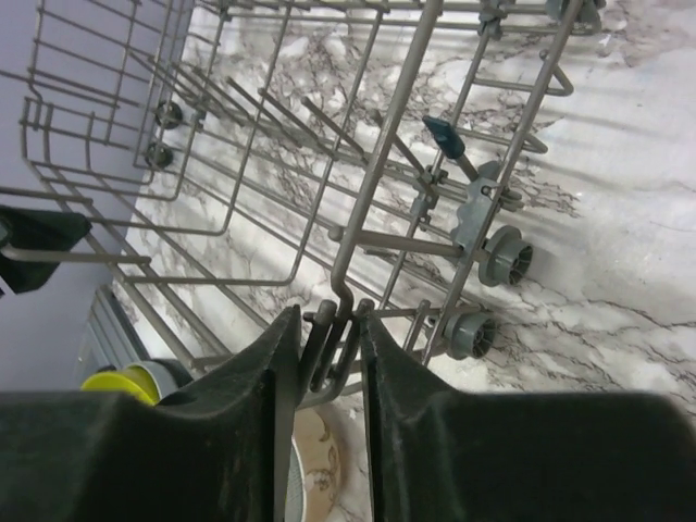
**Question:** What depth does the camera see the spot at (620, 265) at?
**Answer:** 21.8cm.

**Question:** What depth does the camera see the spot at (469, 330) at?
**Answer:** 22.7cm.

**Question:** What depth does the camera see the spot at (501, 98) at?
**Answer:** 26.6cm.

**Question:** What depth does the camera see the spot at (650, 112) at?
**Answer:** 21.4cm.

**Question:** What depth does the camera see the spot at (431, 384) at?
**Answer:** 8.2cm.

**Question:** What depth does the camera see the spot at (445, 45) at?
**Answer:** 29.6cm.

